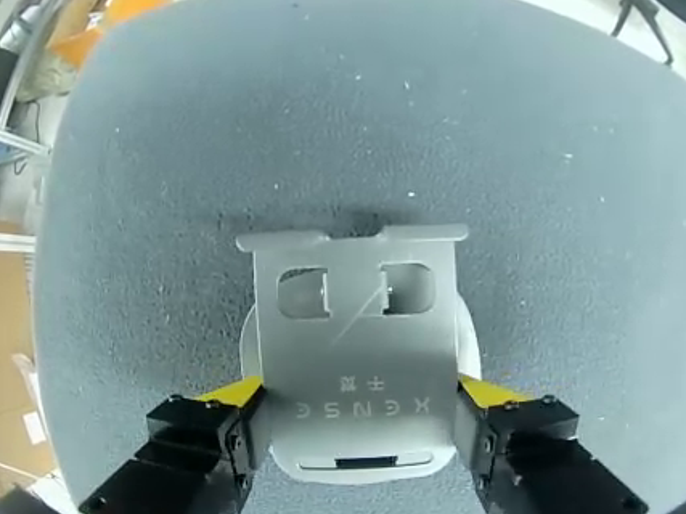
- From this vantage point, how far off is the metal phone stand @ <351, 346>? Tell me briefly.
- Close to 10.0 centimeters.
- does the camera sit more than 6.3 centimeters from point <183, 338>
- yes
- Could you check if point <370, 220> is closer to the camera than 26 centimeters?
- yes
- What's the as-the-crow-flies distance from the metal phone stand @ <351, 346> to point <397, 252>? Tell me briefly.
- Approximately 3.2 centimeters.
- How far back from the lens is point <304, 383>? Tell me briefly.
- About 10.0 centimeters.
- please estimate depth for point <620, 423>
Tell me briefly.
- It's roughly 10.6 centimeters from the lens.
